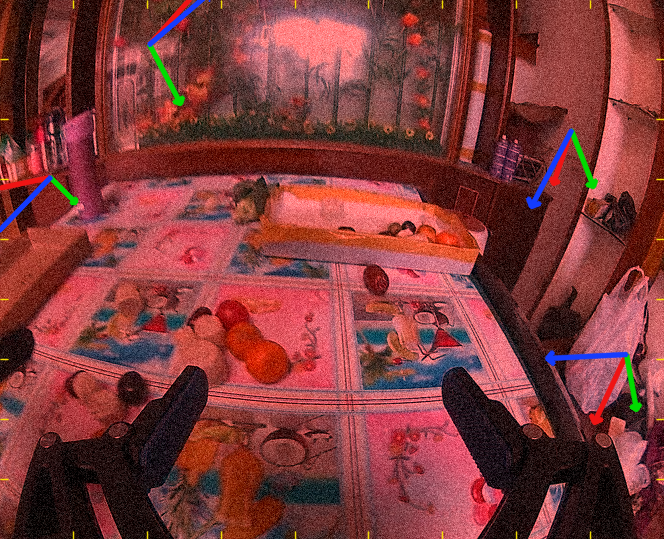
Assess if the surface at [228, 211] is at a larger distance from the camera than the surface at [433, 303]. Yes
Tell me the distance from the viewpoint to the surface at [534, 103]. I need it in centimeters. 120
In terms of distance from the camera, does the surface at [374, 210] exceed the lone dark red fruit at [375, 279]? Yes
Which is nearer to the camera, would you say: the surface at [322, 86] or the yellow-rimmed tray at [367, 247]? yellow-rimmed tray at [367, 247]
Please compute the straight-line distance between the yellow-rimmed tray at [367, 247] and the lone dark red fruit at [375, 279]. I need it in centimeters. 5
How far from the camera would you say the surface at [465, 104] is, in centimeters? 113
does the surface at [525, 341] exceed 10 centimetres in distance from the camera Yes
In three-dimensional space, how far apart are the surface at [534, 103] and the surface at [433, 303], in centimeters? 173
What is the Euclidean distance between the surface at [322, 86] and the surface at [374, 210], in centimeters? 100
